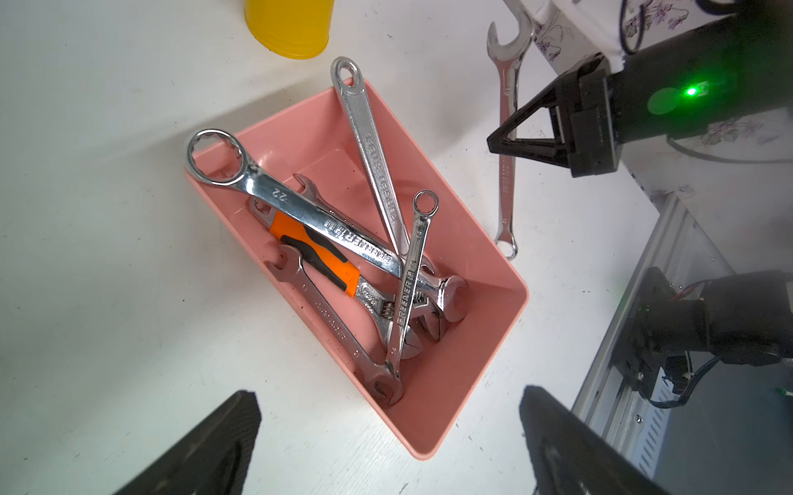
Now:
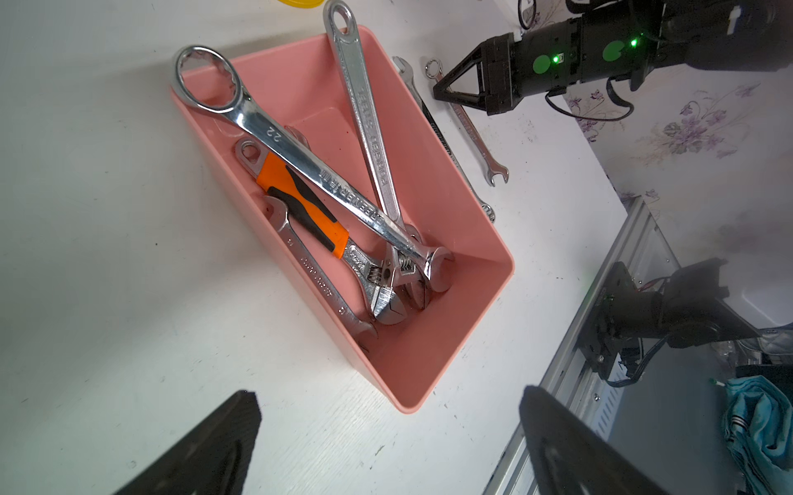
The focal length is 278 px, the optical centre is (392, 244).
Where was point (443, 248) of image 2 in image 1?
[456, 276]
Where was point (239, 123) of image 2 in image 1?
[247, 188]
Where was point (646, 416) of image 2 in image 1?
[701, 436]
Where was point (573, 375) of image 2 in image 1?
[610, 396]
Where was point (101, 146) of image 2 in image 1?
[133, 216]
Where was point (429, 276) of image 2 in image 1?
[442, 307]
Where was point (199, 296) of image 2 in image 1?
[223, 346]
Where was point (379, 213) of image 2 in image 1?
[387, 251]
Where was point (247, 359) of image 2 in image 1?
[270, 403]
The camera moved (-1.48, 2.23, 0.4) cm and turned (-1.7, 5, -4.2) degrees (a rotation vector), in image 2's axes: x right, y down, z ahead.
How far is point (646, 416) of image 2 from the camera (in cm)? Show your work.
Match in image 1: (701, 436)
Lens distortion: small, but non-square pixels can throw off triangulation
Estimated depth: about 44.2 cm
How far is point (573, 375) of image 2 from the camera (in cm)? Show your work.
Match in image 1: (610, 396)
Lens distortion: small, but non-square pixels can throw off triangulation
Estimated depth: about 38.2 cm
